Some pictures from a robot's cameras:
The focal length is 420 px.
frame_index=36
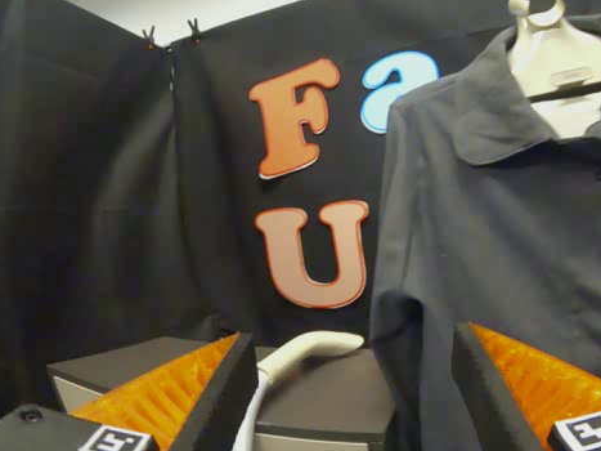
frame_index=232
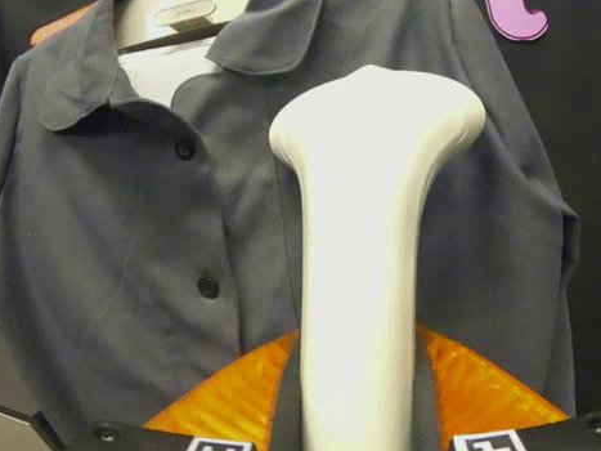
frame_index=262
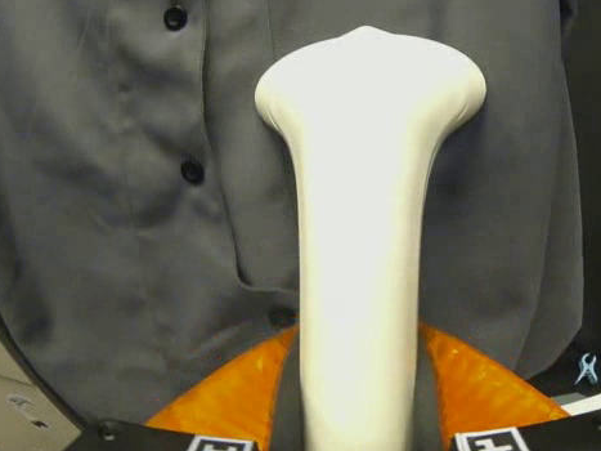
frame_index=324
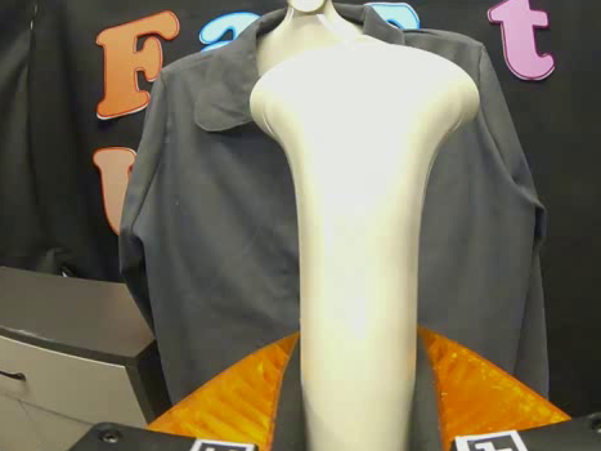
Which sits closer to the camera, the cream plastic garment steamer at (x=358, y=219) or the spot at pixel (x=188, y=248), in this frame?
The cream plastic garment steamer at (x=358, y=219)

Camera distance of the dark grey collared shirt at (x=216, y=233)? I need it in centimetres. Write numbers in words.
Forty-four centimetres

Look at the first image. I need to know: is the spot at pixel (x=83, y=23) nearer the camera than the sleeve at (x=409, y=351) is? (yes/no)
No

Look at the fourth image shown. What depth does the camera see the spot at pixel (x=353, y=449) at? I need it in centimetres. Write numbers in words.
Nine centimetres

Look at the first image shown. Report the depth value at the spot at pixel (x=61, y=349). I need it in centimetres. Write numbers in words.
Eighty-six centimetres

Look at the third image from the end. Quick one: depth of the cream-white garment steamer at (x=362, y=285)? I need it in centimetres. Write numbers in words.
Twelve centimetres

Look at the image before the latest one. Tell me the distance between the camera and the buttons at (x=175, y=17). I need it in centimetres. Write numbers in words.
Twenty centimetres

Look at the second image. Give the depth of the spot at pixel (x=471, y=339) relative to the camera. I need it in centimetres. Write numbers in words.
Twenty-three centimetres

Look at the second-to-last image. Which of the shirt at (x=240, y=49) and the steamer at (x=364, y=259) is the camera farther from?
The shirt

